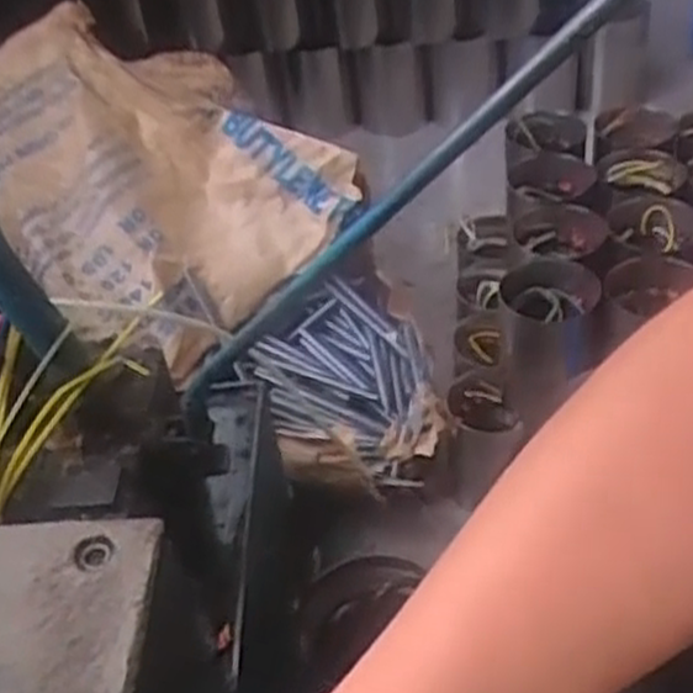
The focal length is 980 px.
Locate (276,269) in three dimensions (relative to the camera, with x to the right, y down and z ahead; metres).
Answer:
(-0.074, -0.082, 1.053)

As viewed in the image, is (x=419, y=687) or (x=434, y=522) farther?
(x=434, y=522)

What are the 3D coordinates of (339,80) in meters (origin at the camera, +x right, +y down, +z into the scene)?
(-0.011, -0.444, 1.638)

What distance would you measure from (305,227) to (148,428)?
43.7 centimetres

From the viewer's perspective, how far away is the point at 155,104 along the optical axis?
3.534 ft

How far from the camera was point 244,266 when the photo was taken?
3.457 feet

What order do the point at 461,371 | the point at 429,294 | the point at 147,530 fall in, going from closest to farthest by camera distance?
1. the point at 147,530
2. the point at 461,371
3. the point at 429,294

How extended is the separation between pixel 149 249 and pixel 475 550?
743 millimetres

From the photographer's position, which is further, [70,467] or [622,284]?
[622,284]

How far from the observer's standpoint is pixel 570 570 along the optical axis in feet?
1.057

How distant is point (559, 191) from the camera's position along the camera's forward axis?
1.016 m

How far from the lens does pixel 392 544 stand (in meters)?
1.019

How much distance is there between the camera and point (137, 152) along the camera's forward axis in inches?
42.06

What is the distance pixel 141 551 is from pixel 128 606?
29mm

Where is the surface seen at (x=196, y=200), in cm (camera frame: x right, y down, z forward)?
(-16.3, -16.0, 108.1)

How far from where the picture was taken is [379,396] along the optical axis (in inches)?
40.95

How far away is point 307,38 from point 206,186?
0.576 m

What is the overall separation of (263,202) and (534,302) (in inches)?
12.77

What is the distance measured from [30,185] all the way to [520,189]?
520 mm

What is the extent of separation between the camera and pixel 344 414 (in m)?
1.041

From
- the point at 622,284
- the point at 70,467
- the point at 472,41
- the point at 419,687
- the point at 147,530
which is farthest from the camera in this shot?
the point at 472,41

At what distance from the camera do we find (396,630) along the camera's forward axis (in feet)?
1.146
